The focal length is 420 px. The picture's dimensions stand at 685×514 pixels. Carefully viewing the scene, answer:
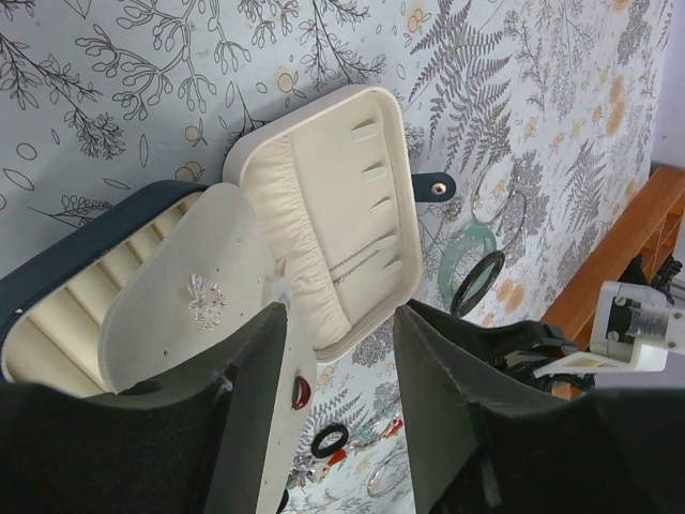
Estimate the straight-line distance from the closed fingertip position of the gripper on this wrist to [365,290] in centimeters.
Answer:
15.1

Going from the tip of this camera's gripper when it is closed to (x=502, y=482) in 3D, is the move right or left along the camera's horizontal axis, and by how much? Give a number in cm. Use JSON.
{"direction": "right", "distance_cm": 2.6}

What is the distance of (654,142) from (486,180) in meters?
0.449

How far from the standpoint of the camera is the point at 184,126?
0.187m

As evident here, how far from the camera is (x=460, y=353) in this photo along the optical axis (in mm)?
99

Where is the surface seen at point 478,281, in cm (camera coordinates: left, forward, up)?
(-12.9, 40.0, -1.8)

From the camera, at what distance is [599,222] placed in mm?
583

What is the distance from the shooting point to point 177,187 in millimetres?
182

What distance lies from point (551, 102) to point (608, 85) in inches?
4.47

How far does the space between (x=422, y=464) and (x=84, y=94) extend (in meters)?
0.175

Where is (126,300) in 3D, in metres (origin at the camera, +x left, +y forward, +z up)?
(0.070, 0.132, -0.012)

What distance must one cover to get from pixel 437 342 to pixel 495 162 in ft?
0.948

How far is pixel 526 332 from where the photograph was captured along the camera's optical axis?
0.819ft

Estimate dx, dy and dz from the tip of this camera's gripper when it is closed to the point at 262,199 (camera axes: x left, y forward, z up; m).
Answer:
(0.037, 0.056, 0.049)

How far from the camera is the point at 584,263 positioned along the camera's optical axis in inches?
23.91

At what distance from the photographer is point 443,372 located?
88 mm

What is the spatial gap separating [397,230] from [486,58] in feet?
0.461

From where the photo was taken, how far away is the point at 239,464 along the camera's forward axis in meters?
0.090

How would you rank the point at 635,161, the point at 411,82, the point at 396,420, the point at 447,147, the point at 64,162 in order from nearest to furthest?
the point at 64,162 → the point at 411,82 → the point at 447,147 → the point at 396,420 → the point at 635,161

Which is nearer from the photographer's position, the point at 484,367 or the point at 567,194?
the point at 484,367

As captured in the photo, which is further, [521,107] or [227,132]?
[521,107]

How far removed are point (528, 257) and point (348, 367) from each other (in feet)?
0.867

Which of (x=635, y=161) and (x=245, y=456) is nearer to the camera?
(x=245, y=456)

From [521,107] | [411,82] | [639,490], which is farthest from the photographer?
[521,107]

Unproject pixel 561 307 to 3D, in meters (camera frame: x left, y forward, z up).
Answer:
(-0.305, 0.584, -0.064)

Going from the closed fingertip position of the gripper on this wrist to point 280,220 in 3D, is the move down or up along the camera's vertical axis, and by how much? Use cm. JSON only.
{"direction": "up", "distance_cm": 4.0}

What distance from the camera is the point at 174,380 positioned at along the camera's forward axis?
81 mm
